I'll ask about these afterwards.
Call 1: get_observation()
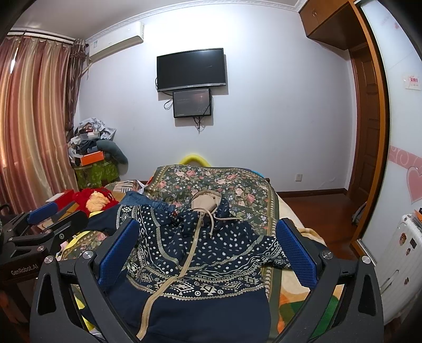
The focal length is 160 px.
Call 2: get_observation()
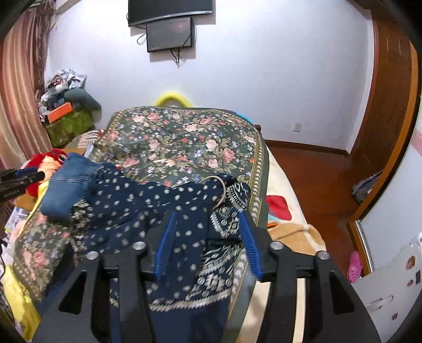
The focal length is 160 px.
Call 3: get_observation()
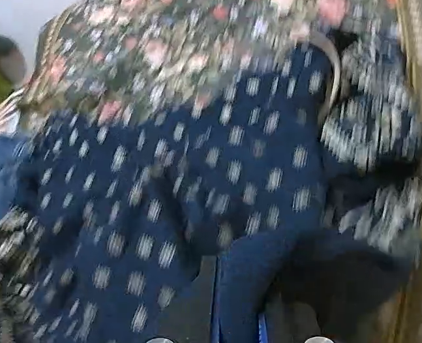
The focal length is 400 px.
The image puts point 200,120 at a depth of 0.35 m.
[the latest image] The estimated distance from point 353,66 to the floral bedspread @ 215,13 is 0.33 m.
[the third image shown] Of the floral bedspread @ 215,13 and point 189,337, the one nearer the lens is point 189,337.
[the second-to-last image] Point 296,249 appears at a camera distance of 0.29 m.
